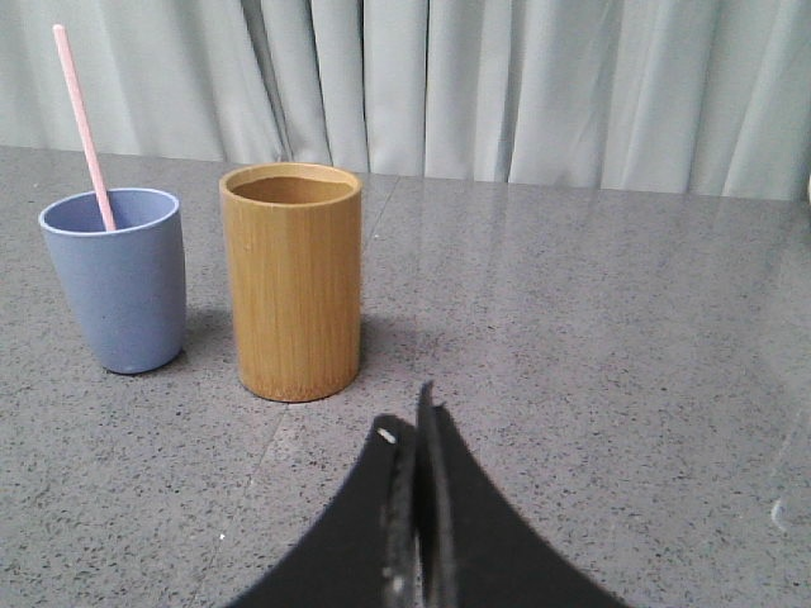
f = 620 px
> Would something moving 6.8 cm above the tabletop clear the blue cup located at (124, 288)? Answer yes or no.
no
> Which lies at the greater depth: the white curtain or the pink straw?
the white curtain
